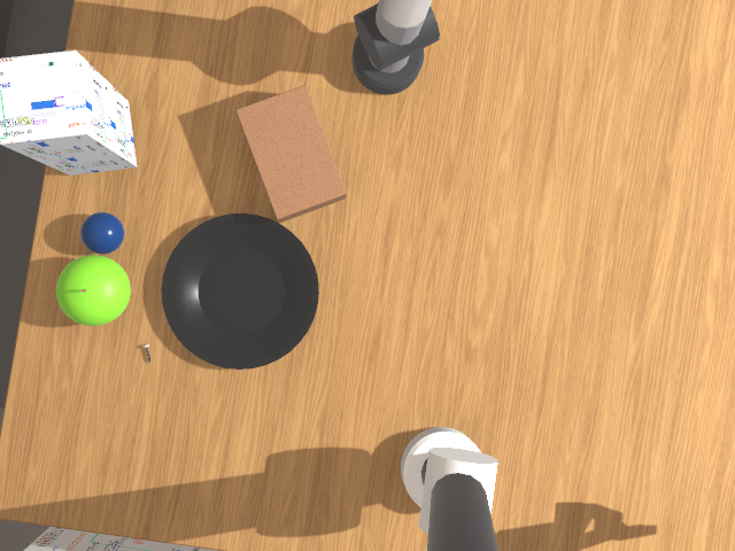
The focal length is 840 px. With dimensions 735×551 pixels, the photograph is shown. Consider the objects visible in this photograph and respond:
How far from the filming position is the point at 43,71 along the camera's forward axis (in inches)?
26.74

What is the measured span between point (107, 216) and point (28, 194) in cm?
83.5

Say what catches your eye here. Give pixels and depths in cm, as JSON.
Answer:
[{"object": "ball", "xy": [102, 233], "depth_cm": 83.0}, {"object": "plate", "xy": [240, 290], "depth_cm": 87.6}, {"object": "box", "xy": [64, 114], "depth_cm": 68.0}]

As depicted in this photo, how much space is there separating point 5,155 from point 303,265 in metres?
0.96

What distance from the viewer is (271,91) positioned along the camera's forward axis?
884 millimetres

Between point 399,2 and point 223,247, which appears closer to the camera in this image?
point 399,2

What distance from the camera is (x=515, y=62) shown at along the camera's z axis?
2.953ft

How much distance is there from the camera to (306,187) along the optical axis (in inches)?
32.82

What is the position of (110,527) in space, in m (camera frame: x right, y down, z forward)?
(-0.266, 0.261, 0.869)

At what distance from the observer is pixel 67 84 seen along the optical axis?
680 mm

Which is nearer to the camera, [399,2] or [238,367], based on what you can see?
[399,2]

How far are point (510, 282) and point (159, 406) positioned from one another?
0.39 metres

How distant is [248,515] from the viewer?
34.56 inches

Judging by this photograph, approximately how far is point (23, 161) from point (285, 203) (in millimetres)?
947

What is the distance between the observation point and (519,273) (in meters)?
0.90

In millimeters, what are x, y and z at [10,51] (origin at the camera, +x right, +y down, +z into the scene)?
(-671, -423, 1579)

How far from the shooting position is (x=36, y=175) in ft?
5.18

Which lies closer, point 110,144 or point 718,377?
point 110,144
